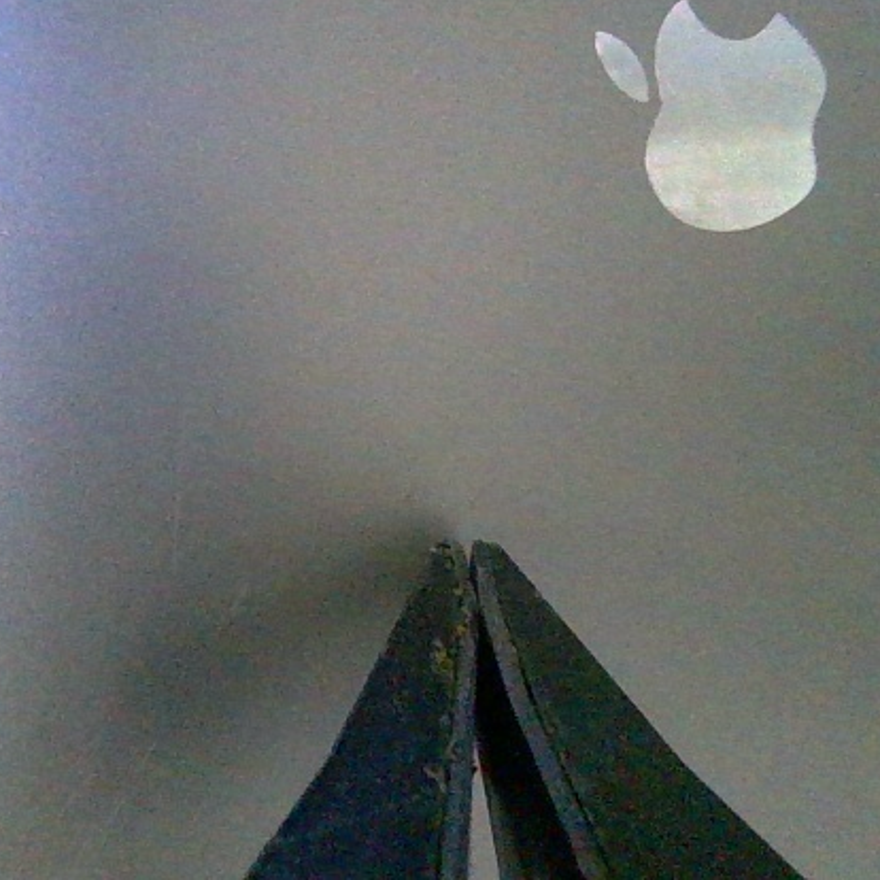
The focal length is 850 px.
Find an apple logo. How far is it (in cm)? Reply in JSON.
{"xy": [730, 162], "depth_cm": 11.2}
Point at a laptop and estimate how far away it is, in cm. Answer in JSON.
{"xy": [273, 230], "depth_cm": 10.1}
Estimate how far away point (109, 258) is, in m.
0.097
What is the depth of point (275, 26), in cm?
10.0
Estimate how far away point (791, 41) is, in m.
0.114
